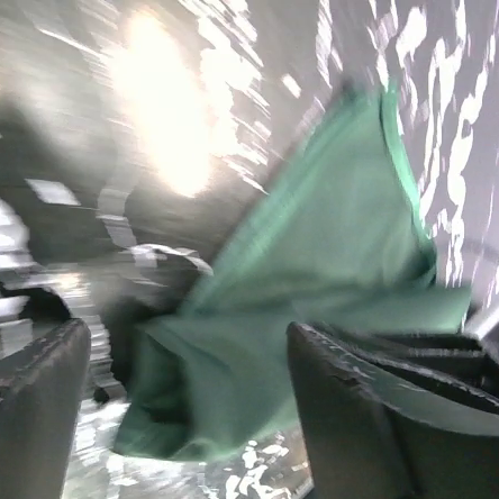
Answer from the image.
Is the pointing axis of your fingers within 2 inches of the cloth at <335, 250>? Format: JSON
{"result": false}

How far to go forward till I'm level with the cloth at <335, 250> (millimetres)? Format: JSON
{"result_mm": 81}

